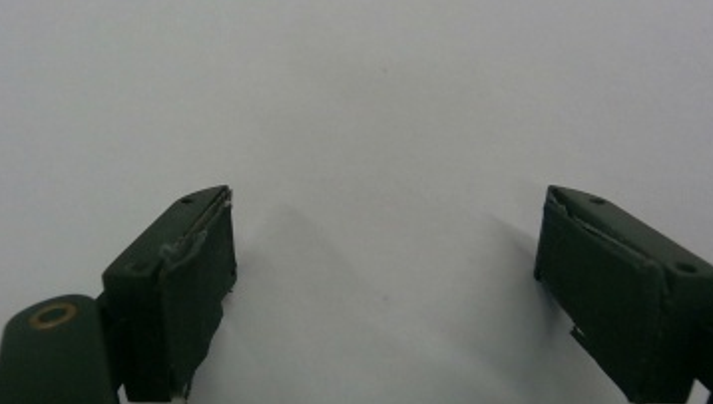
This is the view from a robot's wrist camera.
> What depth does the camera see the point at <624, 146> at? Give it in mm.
approximately 124 millimetres
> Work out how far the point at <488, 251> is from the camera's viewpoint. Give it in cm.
approximately 10.8 centimetres
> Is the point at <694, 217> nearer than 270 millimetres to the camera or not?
yes
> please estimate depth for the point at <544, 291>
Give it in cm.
approximately 10.3 centimetres
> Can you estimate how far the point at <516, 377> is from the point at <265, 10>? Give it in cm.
approximately 13.5 centimetres
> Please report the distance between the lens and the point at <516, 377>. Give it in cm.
approximately 9.5 centimetres
